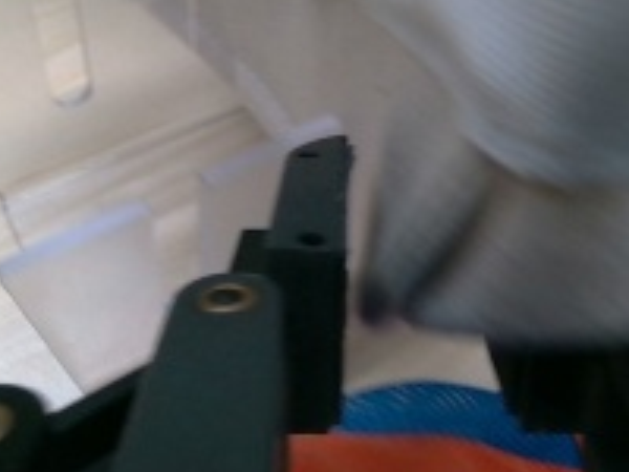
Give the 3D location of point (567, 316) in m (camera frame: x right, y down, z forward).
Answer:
(0.028, 0.009, 0.073)

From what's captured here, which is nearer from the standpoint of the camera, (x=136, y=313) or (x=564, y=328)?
(x=564, y=328)

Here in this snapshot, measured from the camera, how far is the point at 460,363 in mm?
176

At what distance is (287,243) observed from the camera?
8.1cm

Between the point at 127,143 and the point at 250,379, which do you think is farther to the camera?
the point at 127,143

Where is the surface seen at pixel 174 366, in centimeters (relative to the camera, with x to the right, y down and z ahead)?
(-1.3, 1.2, 6.6)

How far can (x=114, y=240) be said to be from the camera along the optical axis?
11.2cm

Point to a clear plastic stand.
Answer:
(67,105)

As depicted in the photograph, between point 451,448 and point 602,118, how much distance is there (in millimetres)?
79

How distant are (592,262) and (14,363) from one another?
145 millimetres

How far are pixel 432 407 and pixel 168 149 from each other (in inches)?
4.37

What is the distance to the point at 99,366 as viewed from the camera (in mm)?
152

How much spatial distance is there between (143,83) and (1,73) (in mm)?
37

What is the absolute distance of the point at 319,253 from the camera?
8.0 cm

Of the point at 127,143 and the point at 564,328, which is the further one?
the point at 127,143

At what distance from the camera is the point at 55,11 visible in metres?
0.23

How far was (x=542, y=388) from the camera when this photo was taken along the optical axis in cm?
8.2

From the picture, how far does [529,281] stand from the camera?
75 mm
